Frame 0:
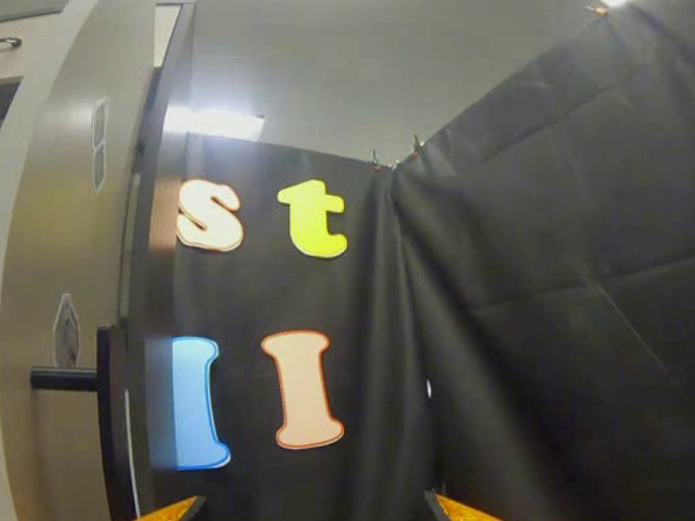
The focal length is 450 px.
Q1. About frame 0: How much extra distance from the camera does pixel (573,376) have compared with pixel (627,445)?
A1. That's about 14.0 cm.

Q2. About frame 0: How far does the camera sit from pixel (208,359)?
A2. It's roughly 84.5 cm from the lens.

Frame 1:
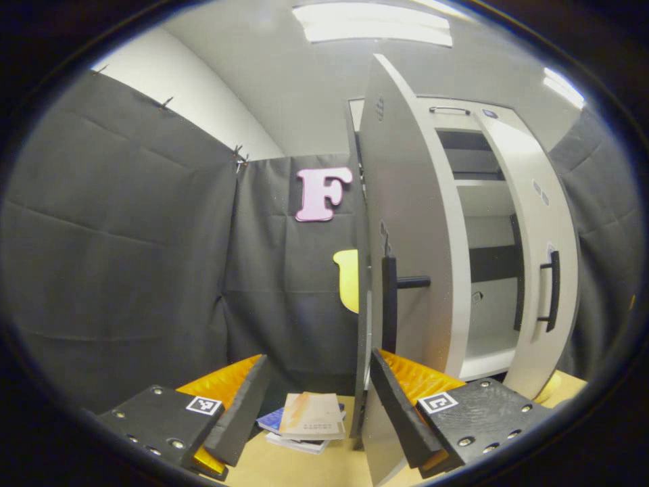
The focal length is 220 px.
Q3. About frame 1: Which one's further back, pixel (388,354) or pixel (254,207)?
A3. That would be pixel (254,207).

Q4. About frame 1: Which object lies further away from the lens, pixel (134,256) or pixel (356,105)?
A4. It would be pixel (134,256).

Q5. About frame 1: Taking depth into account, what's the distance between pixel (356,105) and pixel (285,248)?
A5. Straight line: 70.8 cm.

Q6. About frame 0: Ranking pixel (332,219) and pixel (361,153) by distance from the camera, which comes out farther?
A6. Pixel (361,153) is the more distant one.

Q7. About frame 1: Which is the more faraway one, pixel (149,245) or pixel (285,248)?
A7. It's pixel (285,248).

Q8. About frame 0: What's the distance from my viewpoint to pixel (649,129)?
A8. 58.9 cm.

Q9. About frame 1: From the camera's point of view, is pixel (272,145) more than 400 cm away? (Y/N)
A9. N.

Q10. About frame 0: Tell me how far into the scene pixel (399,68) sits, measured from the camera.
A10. Approximately 198.5 cm.

